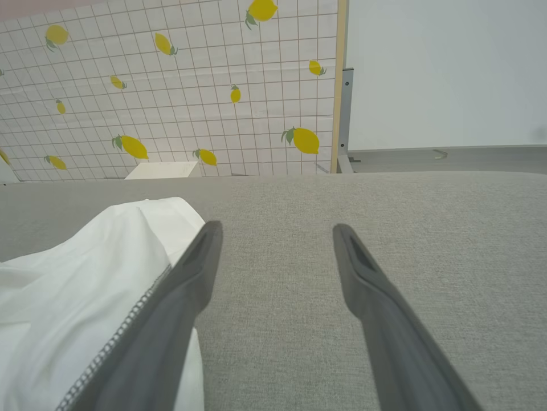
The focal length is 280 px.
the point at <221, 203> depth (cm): 36.5
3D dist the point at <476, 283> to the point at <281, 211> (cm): 20.0
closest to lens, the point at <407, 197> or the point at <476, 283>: point at <476, 283>
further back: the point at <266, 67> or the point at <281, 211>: point at <266, 67>
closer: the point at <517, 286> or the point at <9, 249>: point at <517, 286>
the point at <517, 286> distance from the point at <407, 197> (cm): 14.5
